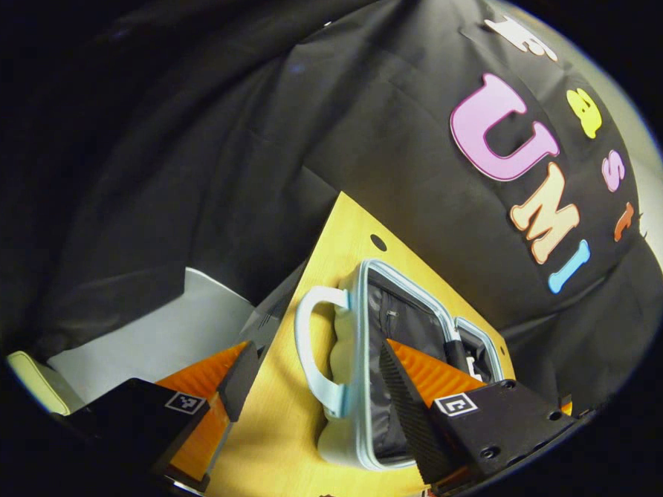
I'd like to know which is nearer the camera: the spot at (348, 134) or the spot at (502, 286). spot at (348, 134)
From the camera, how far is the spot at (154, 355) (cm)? 56.0
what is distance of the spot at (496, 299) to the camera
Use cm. 77.6
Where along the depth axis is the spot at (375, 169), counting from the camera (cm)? 62.0
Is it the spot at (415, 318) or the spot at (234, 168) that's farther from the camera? spot at (234, 168)
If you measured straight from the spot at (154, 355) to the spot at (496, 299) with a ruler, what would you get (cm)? 129.2
